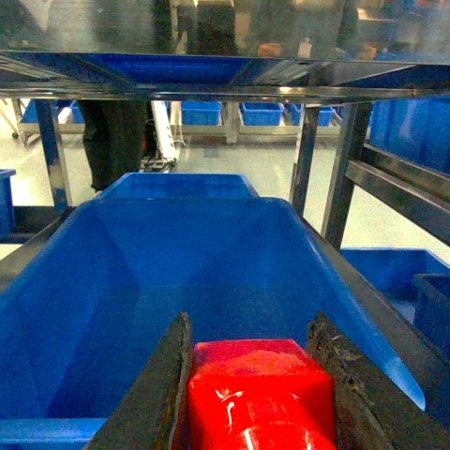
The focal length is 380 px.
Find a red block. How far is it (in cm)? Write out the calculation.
Position in the image: (259, 394)
Endpoints: (188, 394), (333, 394)
Span in the image = 333 - 188 = 145 px
Actual span ≈ 2.8 cm
Depth = focal length * actual span / span in the image = 380 * 2.8 / 145 = 7.3 cm
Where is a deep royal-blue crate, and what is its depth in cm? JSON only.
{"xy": [142, 281], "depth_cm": 66.2}
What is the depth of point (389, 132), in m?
0.888
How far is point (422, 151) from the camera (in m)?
0.765
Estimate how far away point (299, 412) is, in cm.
7.0
